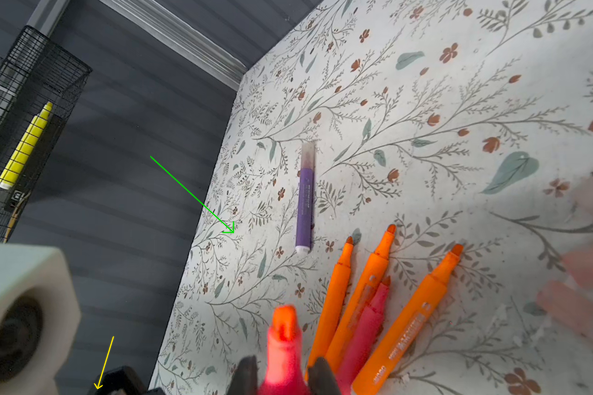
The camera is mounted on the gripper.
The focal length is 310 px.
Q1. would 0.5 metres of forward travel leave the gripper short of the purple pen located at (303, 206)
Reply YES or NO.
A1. NO

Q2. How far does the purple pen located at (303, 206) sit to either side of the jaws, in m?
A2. right 0.015 metres

